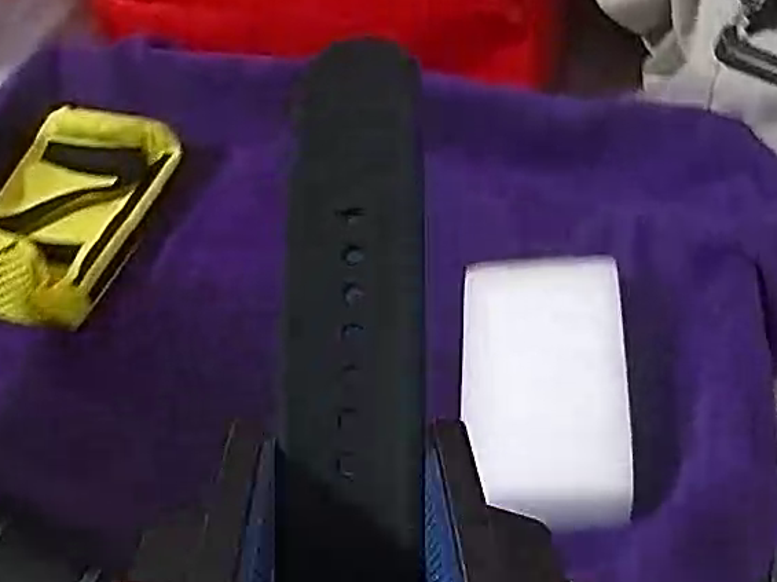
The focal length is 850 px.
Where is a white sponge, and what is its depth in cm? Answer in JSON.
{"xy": [550, 379], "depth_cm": 24.1}
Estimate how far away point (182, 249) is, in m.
0.338
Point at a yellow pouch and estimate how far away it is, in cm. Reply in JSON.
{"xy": [70, 222], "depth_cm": 33.5}
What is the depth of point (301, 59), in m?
0.356
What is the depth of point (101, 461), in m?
0.277
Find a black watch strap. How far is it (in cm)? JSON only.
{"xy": [354, 337], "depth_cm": 11.7}
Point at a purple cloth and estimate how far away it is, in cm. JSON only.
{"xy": [223, 368], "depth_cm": 29.8}
